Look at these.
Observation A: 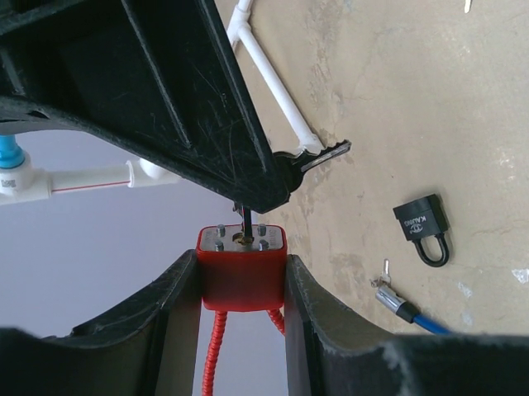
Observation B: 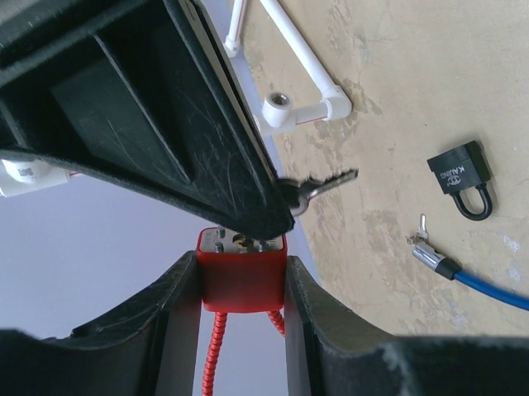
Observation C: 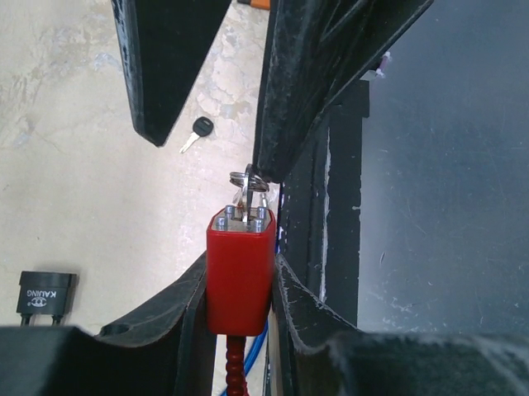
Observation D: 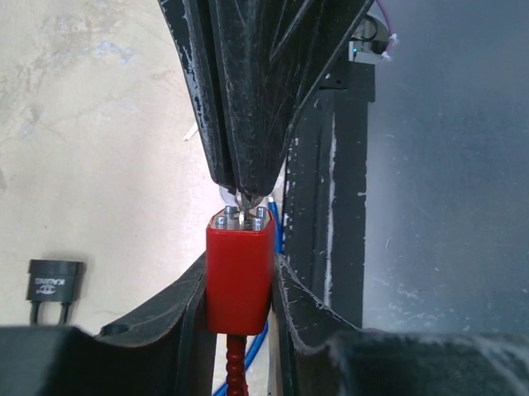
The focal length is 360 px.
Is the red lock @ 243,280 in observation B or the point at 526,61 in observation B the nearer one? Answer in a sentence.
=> The nearer one is the red lock @ 243,280 in observation B.
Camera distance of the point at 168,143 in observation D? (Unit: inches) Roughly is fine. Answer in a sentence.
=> I'd estimate 19 inches.
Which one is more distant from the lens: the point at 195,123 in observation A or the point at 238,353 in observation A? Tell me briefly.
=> Probably the point at 238,353 in observation A.
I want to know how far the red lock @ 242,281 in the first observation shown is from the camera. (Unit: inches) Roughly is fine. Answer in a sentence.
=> I'd say 5 inches.
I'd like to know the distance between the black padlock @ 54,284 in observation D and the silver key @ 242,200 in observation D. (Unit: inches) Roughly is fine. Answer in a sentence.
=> I'd say 16 inches.
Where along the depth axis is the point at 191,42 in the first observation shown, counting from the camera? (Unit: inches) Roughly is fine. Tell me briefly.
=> About 4 inches from the camera.
